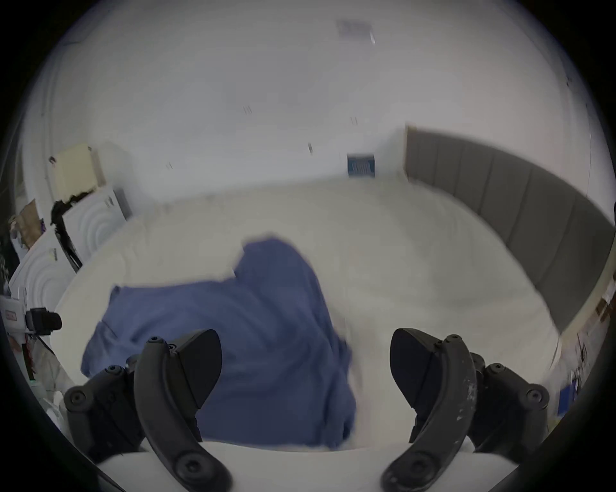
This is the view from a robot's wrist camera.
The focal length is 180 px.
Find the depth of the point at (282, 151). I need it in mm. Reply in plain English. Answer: The range from the camera to the point at (282, 151) is 982 mm.
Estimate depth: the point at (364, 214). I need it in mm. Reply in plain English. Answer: The distance between the lens and the point at (364, 214) is 592 mm.
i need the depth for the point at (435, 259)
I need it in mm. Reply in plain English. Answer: Relative to the camera, the point at (435, 259) sits at a depth of 381 mm.
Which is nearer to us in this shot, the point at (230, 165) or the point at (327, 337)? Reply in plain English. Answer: In the depth comparison of the point at (230, 165) and the point at (327, 337), the closer one is the point at (327, 337).
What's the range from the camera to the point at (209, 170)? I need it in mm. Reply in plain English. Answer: The point at (209, 170) lies at roughly 1007 mm from the camera.
